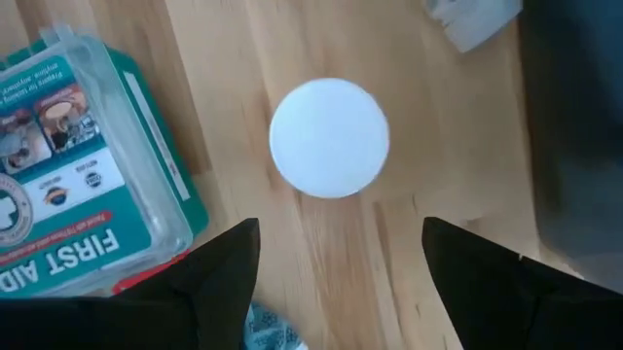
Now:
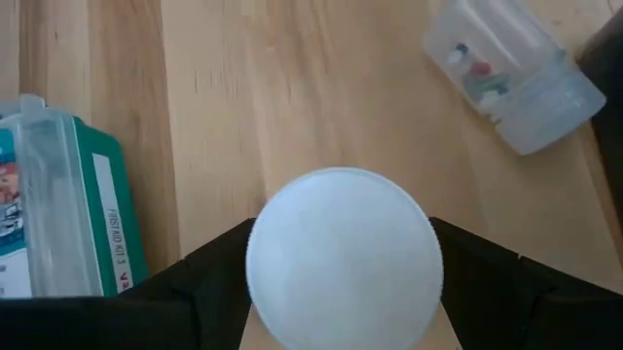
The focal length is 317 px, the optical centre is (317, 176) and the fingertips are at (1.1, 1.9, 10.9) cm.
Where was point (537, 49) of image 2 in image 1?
out of view
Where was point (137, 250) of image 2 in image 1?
[172, 146]
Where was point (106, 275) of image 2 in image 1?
[162, 164]
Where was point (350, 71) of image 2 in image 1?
out of view
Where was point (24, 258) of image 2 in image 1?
[108, 154]
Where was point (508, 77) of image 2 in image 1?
out of view
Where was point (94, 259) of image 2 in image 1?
[152, 152]
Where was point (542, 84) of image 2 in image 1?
out of view
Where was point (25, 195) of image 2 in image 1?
[93, 109]
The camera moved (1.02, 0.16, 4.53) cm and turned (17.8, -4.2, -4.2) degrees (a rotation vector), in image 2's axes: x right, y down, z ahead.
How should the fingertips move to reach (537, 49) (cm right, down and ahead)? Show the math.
Match in image 1: out of view, so can't triangulate
Depth: about 10.9 cm
Right of the camera: about 7.7 cm
Down from the camera: about -4.5 cm
From the fingertips = (right, down, depth) - fingertips = (7.7, -4.5, 10.9) - (1.1, 1.9, 10.9) = (6.6, -6.4, 0.0) cm
If I closed now, would that point be between the fingertips? no
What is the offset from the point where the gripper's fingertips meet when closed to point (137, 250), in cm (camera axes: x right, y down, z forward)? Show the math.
Match in image 1: (172, 146)
Lens distortion: small
With the camera's turn undone = (172, 146) rotated by (-17.8, 4.2, 4.2) degrees = (196, 235)
Disparity in x = 196 - 137 = 59 px
Pixels from centre = 196 - 317 = -121 px
Depth = (focal length * move right - pixels from centre * move ahead) / disparity = (317 * 1.02 - (-121) * 4.53) / 59 = (323.34 - (-548.13)) / 59 = 871.47 / 59 = 14.8 cm
Right of the camera = (x - centre x) * depth / focal length = (137 - 317) * 14.8 / 317 = -8.4 cm
Down from the camera = (y - centre y) * depth / focal length = (250 - 176) * 14.8 / 317 = 3.5 cm
From the fingertips = (right, down, depth) - fingertips = (-8.4, 3.5, 14.8) - (1.1, 1.9, 10.9) = (-9.5, 1.6, 3.9) cm
If I closed now, would that point be between the fingertips? no
